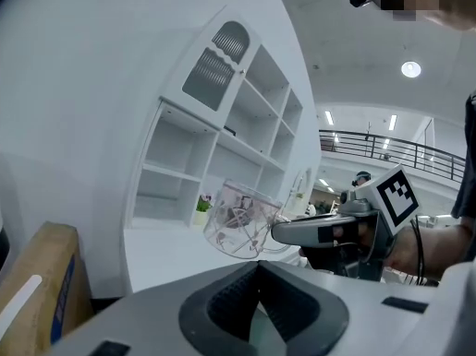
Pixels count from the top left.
1. What depth would a depth sensor at the camera report for the cup at (238, 220)?
A: 0.30 m B: 1.14 m C: 0.15 m D: 0.58 m
C: 0.15 m
2. For my lab report, what is the width of the cup at (238, 220)?
A: 0.13 m B: 0.08 m
B: 0.08 m
